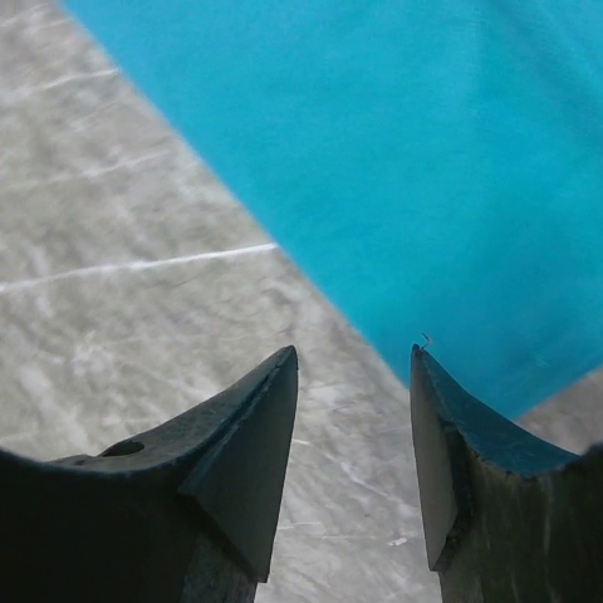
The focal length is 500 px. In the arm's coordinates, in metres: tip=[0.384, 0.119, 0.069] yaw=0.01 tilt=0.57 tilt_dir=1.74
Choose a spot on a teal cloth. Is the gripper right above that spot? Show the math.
Teal cloth: pixel (516, 181)
Going straight down, the gripper lands at: (370, 303)
Offset right in the image ~ 0.053 m
Offset up in the image ~ 0.048 m
Image right, in the arm's axes = (cos(yaw), sin(yaw)) = (cos(0.01), sin(0.01)) = (1.000, 0.010)
Image up, in the arm's axes = (-sin(yaw), cos(yaw)) = (-0.010, 1.000)
Move = offset right * image right + offset up * image up = 0.053 * (1.000, 0.010) + 0.048 * (-0.010, 1.000) = (0.053, 0.049) m
Target = tip + move = (0.384, 0.119) + (0.053, 0.049) = (0.437, 0.168) m
Length of the move = sqrt(0.053**2 + 0.049**2) = 0.072 m
Lined up (within 0.02 m)? 0.072 >= 0.02, so no
